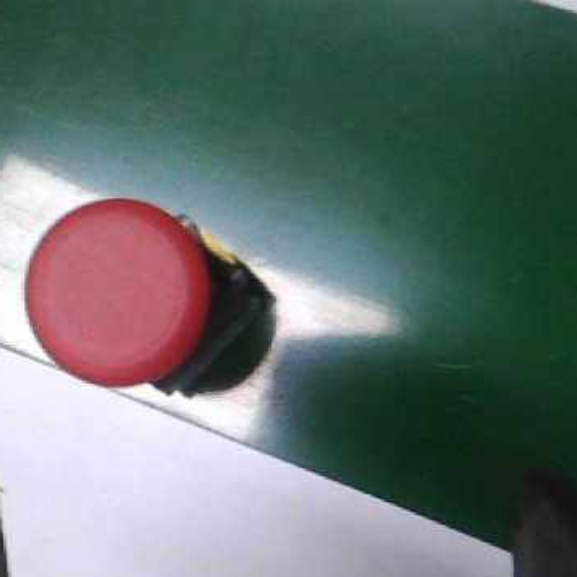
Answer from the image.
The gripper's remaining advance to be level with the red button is 1.5 inches.
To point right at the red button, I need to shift 1.1 inches left and 1.0 inches up.
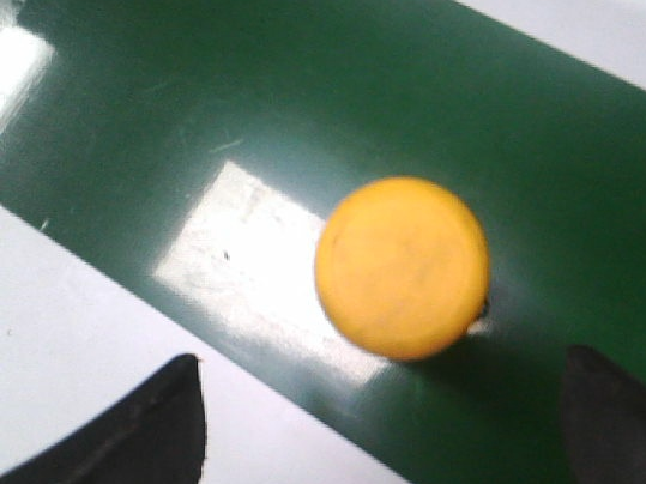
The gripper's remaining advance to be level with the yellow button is 0.4 inches.
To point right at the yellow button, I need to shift 0.1 inches right and 1.0 inches up.
